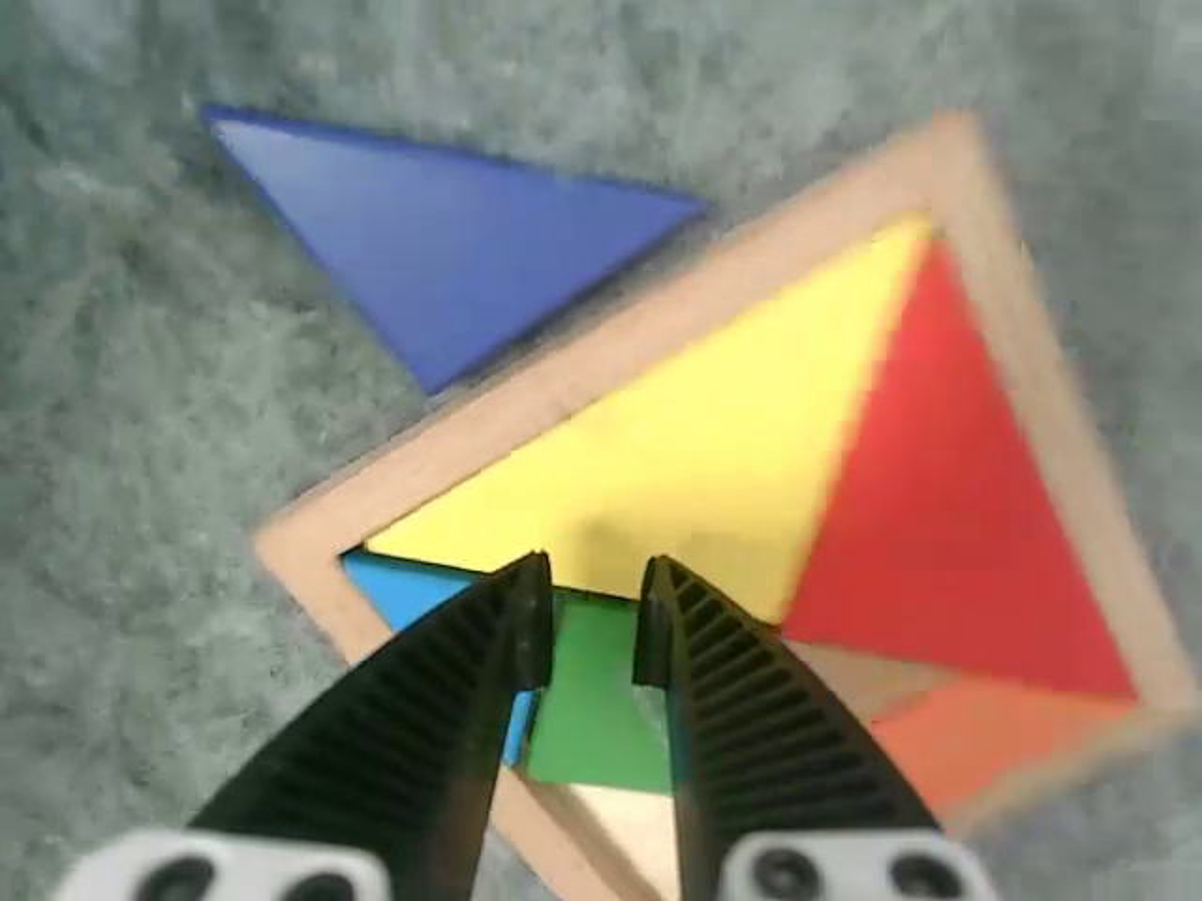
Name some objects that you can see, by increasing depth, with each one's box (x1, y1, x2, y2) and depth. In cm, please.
blue triangle: [205, 107, 704, 392]; 11.6 cm
yellow triangle: [366, 218, 930, 621]; 12.9 cm
blue triangle: [342, 550, 533, 766]; 13.4 cm
red triangle: [783, 244, 1136, 698]; 13.6 cm
orange puzzle piece: [871, 678, 1136, 811]; 15.0 cm

